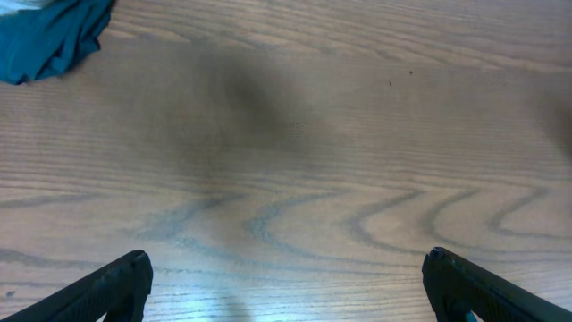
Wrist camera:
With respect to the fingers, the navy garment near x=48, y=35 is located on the left.
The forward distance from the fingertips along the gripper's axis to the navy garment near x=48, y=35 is 0.24 m.
